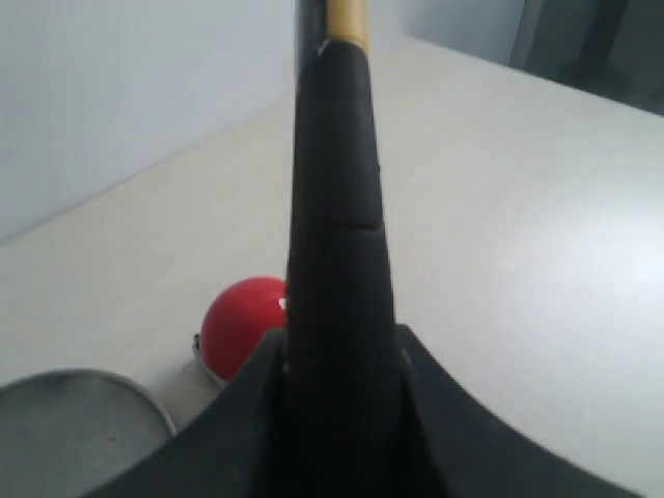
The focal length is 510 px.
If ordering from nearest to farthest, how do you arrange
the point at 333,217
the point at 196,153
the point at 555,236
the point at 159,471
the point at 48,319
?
the point at 159,471 → the point at 333,217 → the point at 48,319 → the point at 555,236 → the point at 196,153

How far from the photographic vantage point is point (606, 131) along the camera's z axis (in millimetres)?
699

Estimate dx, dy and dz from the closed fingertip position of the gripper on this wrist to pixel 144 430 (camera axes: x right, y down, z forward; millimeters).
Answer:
(-137, 116, 255)

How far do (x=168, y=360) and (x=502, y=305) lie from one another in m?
0.299

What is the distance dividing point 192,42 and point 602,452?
0.556 metres

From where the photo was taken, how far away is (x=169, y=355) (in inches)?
16.98

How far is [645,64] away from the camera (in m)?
2.484

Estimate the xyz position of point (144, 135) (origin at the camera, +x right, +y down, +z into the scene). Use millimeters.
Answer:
(-216, -106, 599)

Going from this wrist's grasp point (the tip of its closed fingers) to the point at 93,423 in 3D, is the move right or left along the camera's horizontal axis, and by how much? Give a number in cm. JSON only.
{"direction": "left", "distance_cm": 17.7}

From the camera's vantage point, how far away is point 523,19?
1.312 m

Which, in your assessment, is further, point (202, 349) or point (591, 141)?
point (591, 141)

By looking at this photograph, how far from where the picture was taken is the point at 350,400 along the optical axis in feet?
0.260

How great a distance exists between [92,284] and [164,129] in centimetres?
21.5

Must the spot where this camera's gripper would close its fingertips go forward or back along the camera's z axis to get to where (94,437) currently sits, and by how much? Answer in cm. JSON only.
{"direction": "forward", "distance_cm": 25.7}

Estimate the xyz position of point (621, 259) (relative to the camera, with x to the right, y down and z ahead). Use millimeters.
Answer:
(292, 34, 516)

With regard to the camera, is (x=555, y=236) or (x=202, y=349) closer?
(x=202, y=349)

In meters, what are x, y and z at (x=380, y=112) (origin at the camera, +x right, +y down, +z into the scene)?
(0.072, -0.164, 0.737)

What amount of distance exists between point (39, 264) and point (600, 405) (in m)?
0.518

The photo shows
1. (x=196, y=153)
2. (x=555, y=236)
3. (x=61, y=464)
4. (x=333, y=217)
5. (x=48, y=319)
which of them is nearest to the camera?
(x=333, y=217)

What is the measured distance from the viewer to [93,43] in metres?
0.503

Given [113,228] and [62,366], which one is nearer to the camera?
[62,366]

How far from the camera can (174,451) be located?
67mm

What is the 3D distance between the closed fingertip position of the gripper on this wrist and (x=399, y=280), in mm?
381

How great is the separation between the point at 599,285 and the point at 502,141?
0.255 m

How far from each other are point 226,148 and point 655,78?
8.455 feet

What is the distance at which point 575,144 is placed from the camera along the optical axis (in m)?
0.674

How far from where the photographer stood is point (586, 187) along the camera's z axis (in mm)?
606
